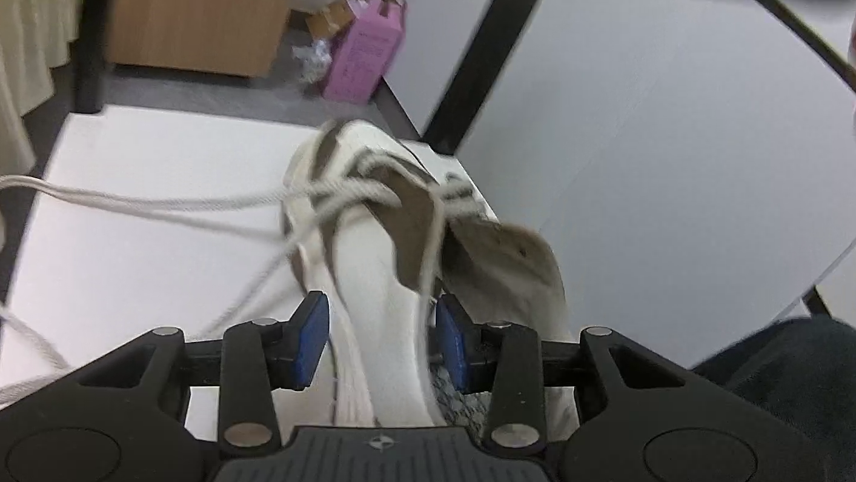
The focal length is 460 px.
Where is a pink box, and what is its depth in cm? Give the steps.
Location: (364, 48)
Opposite edges: (334, 42), (391, 61)
Apparent size = √((391 - 334)² + (61 - 42)²) = 60 px
True size ≈ 15.9 cm
Distance from the camera = focal length × true size / apparent size = 460 × 15.9 / 60 = 121.9 cm
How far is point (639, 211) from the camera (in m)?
0.592
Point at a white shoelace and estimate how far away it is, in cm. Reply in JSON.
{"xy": [145, 207], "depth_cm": 24.2}
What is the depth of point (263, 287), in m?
0.238
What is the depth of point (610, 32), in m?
0.630
